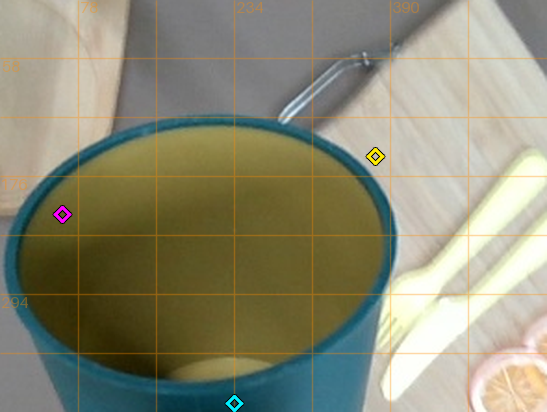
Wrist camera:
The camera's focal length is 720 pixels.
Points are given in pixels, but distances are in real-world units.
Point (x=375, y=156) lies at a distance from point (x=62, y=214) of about 30.2 centimetres.
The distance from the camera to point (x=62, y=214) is 17.2 centimetres.
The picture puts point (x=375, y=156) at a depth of 45.0 centimetres.
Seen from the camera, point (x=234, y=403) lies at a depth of 13.1 centimetres.
